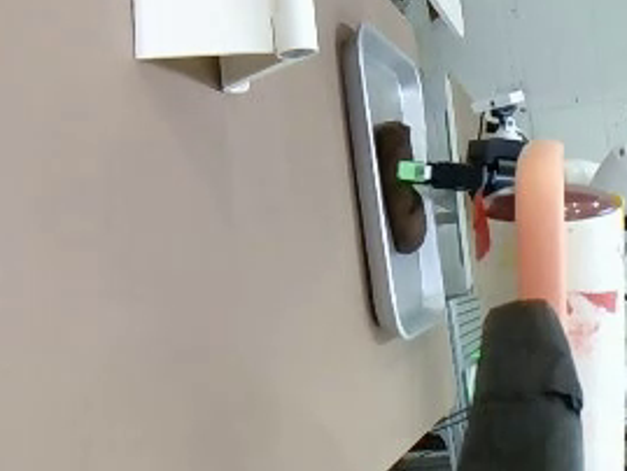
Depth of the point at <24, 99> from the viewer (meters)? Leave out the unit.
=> 0.389
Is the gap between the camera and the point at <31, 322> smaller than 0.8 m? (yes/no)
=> yes
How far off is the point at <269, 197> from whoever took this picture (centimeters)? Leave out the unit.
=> 66.2
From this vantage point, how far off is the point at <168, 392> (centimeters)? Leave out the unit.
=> 48.0
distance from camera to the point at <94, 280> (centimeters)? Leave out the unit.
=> 42.7
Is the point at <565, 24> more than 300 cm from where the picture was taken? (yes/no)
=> yes
